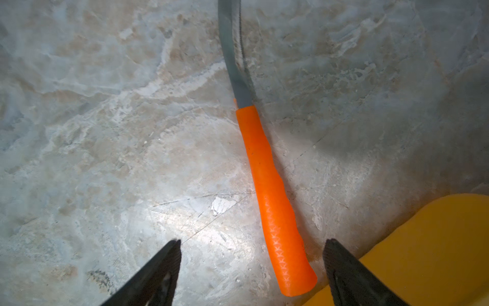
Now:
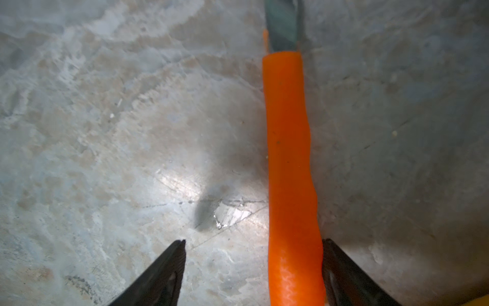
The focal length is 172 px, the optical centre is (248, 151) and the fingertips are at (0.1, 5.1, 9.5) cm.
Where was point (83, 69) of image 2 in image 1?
[129, 115]
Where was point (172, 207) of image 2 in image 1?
[182, 202]
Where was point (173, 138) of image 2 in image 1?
[186, 155]
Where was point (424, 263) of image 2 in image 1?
[346, 226]
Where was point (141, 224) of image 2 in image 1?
[158, 218]
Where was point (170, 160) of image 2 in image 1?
[183, 169]
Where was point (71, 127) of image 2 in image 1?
[115, 150]
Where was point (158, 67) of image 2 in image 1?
[179, 113]
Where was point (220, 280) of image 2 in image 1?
[216, 258]
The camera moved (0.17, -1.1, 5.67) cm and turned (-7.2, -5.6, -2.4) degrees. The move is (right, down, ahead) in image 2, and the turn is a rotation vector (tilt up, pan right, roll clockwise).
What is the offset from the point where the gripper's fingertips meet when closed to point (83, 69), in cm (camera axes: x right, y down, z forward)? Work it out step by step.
In image 1: (129, 115)
Lens distortion: small
Corrected for the turn = (129, 115) rotated by (7.2, 5.6, 2.4) degrees = (151, 90)
Shift in x = 151 - 83 = 68 px
Pixels from centre = 151 - 248 = -97 px
Depth = (focal length · move right - pixels from centre · move ahead) / shift = (172 · 0.17 - (-97) · 5.67) / 68 = (29.24 - (-549.99)) / 68 = 579.23 / 68 = 8.5 cm
Right of the camera ≈ -8.3 cm
Down from the camera ≈ -3.8 cm
Offset = (right, down, depth) - fingertips = (-8.3, -3.8, 8.5) - (0.1, 5.1, 9.5) = (-8.4, -8.9, -1.0) cm
Between the fingers? no
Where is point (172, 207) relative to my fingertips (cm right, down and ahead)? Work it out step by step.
In image 1: (182, 202)
Lens distortion: small
Corrected for the turn = (182, 202) rotated by (7.2, 5.6, 2.4) degrees = (201, 176)
Shift in y = 176 - 207 = -31 px
Pixels from centre = 176 - 151 = 25 px
Depth = (focal length · move down - pixels from centre · move ahead) / shift = (172 · (-1.1) - 25 · 5.67) / (-31) = (-189.2 - 141.75) / (-31) = -330.95 / (-31) = 10.7 cm
Right of the camera ≈ -4.8 cm
Down from the camera ≈ 3.3 cm
Offset = (right, down, depth) - fingertips = (-4.8, 3.3, 10.7) - (0.1, 5.1, 9.5) = (-4.9, -1.8, 1.2) cm
Between the fingers? no
